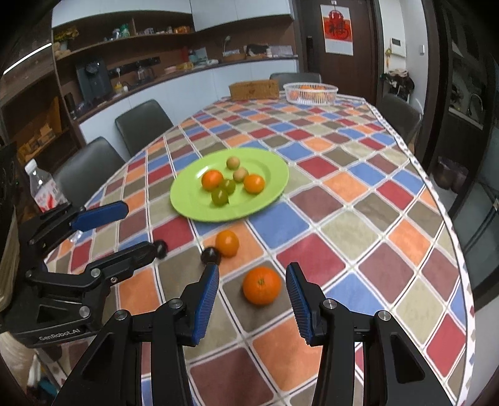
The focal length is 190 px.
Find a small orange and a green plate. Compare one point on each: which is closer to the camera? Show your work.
Small orange: pixel (226, 240), depth ≈ 23.2 cm
Green plate: pixel (191, 200), depth ≈ 31.8 cm
Comparison: 23.2 < 31.8
Closer to the camera: small orange
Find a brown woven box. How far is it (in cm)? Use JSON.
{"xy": [253, 89], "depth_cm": 83.0}
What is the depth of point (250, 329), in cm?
17.5
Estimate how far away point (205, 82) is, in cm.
153.7
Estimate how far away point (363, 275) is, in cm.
19.6
